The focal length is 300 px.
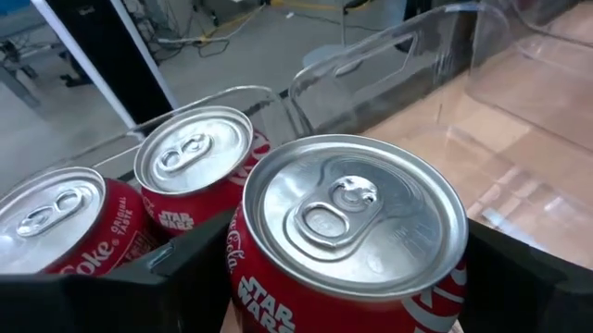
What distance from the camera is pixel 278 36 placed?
94.50 inches

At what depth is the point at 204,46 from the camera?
8.243 ft

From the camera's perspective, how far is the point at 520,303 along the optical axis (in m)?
0.062

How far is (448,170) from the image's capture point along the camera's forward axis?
0.847 feet

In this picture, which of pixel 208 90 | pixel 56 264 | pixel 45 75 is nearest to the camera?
pixel 56 264

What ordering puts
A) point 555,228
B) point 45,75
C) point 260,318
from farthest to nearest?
point 45,75 → point 555,228 → point 260,318

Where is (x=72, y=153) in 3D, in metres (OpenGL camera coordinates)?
(-1.447, 0.104, -1.896)

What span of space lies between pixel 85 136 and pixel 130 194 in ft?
7.598

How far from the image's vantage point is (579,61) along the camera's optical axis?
1.082ft

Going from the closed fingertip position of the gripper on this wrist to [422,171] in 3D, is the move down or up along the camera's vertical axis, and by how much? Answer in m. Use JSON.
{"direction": "up", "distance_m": 0.018}

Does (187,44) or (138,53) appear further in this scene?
(187,44)

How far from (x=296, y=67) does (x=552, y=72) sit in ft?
6.051

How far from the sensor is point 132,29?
76.4 cm

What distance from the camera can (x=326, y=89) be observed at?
23.1 cm

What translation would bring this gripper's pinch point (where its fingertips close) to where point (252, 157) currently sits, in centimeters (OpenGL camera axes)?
(-3.0, 2.4, -1.8)

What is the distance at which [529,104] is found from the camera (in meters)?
0.297

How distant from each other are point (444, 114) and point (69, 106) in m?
2.807

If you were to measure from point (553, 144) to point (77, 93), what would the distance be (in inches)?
119.02

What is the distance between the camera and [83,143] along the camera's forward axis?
6.361 feet

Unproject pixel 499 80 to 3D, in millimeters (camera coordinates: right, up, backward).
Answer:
(220, 98, -327)

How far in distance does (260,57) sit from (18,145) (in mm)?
1804

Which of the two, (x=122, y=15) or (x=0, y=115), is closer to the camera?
(x=122, y=15)

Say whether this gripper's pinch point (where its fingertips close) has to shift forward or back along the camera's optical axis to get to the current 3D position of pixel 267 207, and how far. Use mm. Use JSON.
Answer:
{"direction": "back", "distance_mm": 35}

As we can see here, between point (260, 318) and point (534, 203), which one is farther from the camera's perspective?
point (534, 203)

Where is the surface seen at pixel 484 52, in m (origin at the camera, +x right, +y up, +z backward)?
(0.204, 0.130, -0.329)

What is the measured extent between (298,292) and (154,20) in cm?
312.8

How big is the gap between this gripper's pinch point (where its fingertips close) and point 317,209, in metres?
0.037
